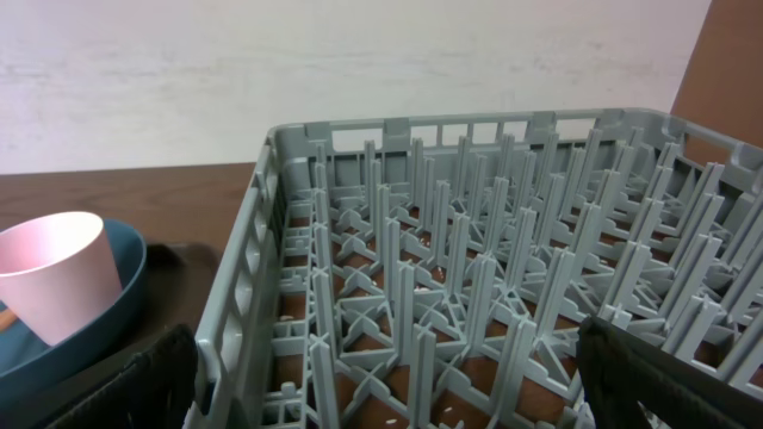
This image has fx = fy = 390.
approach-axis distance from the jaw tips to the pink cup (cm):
13.8
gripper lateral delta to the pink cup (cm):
20.9 left
